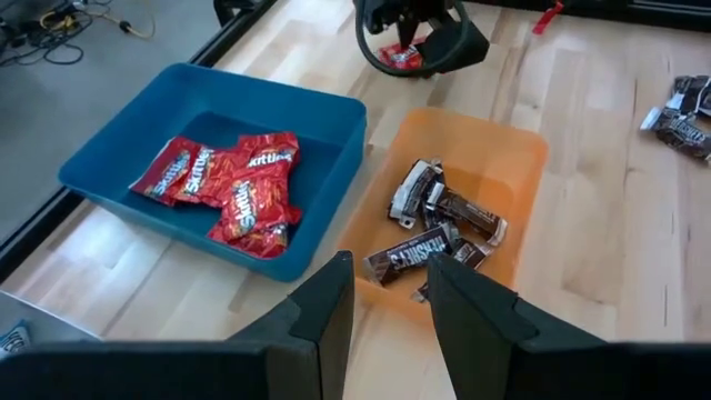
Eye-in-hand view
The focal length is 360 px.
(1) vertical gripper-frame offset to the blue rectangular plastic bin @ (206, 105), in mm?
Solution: Up: 18 millimeters.
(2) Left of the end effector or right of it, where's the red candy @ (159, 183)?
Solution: Left.
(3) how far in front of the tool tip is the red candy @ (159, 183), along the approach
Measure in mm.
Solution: 274 millimeters.
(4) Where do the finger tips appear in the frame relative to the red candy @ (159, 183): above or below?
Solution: Below.
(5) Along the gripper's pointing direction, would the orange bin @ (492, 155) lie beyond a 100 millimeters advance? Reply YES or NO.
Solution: YES.
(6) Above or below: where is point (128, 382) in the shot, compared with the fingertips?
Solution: Below.
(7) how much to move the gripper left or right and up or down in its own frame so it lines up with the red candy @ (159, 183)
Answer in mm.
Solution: Left: 227 millimeters, down: 57 millimeters.
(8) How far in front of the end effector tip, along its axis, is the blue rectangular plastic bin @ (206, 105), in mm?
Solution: 373 millimeters.
